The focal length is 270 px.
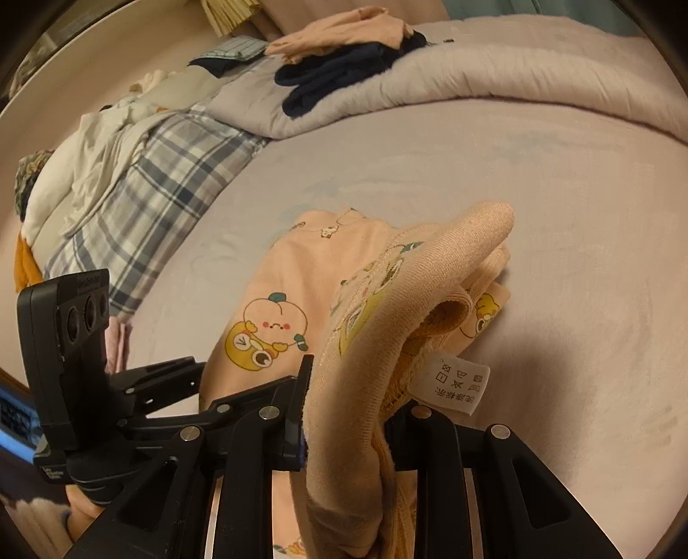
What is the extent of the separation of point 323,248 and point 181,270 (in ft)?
1.150

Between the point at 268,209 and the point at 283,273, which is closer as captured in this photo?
the point at 283,273

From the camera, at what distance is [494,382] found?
110 mm

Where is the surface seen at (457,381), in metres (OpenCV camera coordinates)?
(0.045, 0.034, 0.095)

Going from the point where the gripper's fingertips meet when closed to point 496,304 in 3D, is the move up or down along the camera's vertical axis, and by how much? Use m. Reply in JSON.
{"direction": "up", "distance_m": 0.032}

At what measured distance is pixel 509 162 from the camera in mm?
179

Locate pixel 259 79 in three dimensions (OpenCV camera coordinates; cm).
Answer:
(-22.1, -56.4, 49.7)

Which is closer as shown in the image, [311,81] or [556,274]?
[556,274]

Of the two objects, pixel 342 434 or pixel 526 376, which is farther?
pixel 526 376

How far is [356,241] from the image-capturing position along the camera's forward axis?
0.146 meters

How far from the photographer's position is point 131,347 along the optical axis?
346mm

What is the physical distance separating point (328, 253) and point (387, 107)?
372 millimetres

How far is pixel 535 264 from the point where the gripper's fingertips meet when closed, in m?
0.127

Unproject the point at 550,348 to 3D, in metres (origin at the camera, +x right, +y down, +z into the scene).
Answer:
(0.104, 0.027, 0.103)

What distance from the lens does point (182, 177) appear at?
454 mm

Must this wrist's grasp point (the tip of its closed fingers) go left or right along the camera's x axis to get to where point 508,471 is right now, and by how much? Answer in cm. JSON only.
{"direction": "right", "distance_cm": 4.2}

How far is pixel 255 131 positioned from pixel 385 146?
393mm

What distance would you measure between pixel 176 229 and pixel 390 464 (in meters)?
0.570

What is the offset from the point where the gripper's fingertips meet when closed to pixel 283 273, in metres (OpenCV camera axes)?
(-0.035, -0.049, 0.015)

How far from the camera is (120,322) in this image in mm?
406

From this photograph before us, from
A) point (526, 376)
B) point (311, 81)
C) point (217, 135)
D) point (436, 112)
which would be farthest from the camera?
point (217, 135)

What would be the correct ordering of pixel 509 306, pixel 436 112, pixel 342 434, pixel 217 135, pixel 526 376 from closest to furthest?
pixel 342 434
pixel 526 376
pixel 509 306
pixel 436 112
pixel 217 135

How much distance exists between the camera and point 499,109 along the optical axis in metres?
0.242

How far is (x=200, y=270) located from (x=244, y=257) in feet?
0.335

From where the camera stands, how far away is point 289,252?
0.491ft

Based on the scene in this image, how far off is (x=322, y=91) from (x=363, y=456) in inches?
21.06

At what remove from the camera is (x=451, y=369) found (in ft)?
0.318
